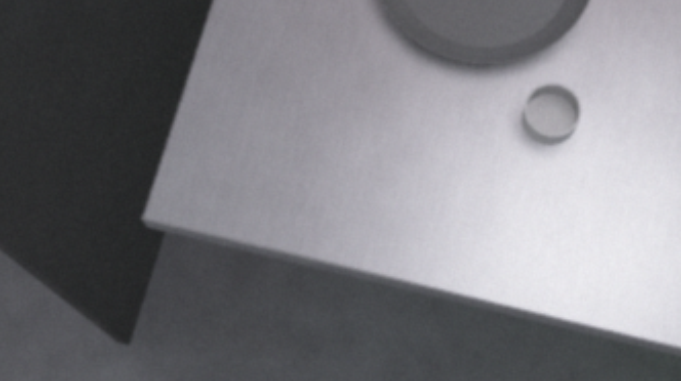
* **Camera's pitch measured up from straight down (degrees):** 18
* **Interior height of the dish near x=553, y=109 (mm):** 22
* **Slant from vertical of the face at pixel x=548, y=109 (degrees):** 90
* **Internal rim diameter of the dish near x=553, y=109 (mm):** 49
